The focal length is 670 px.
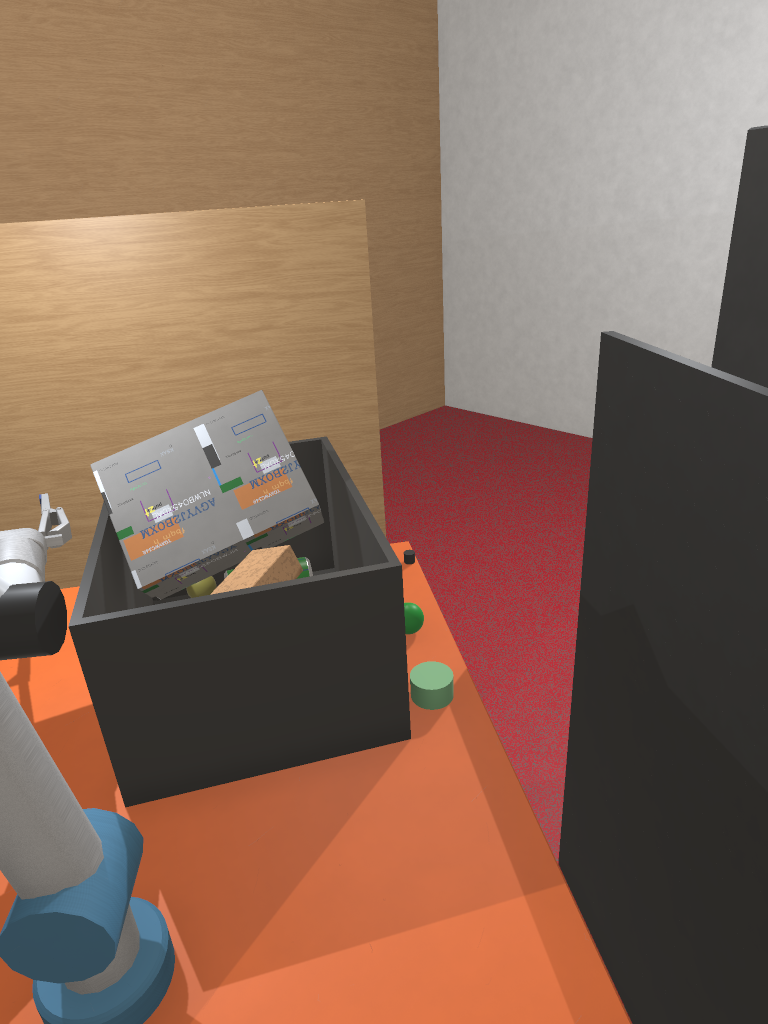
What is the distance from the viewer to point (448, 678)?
2.563 feet

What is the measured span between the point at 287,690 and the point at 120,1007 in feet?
0.900

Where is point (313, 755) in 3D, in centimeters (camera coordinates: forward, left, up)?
(71.3, 7.4, -25.7)

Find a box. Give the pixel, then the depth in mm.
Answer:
[205, 496], 792 mm

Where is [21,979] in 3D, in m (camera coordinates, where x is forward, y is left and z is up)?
(0.532, 0.286, -0.368)

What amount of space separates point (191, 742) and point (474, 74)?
4339mm

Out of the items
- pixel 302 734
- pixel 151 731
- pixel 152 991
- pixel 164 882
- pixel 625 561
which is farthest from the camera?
pixel 625 561

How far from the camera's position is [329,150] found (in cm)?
369.9

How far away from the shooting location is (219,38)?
3123 millimetres

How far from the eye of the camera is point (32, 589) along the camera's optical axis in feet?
2.018

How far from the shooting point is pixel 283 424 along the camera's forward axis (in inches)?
53.17

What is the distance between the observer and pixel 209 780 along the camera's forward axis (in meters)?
0.691

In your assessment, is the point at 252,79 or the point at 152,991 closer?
the point at 152,991

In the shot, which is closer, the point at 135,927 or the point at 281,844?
the point at 135,927

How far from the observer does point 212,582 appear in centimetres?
98.9

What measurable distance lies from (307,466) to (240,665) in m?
0.413

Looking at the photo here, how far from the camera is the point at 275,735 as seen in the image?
0.689 metres

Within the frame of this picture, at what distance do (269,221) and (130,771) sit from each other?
935 mm
